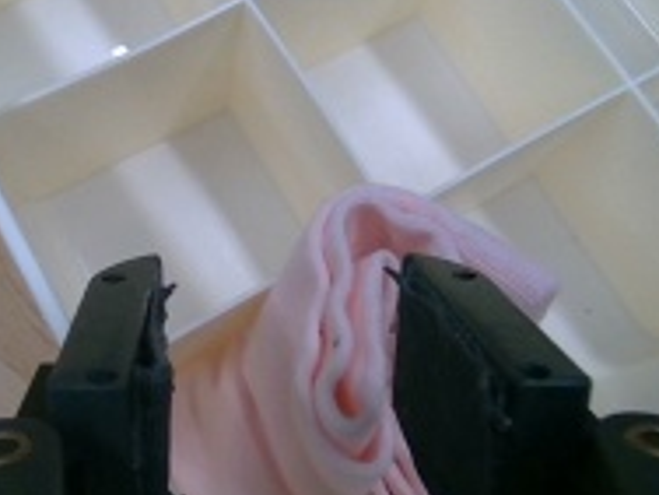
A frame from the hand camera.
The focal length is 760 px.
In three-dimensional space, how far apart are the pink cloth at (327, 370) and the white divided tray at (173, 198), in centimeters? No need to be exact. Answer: 9 centimeters.
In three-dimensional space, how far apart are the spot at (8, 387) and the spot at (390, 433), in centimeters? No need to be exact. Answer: 10 centimeters.
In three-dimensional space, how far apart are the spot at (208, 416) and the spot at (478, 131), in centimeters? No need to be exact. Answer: 11 centimeters.
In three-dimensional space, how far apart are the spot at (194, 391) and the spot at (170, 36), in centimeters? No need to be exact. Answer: 8 centimeters.
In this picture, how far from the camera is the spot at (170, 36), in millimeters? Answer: 157 millimeters.
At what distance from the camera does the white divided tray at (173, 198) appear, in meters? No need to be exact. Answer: 0.20 meters.
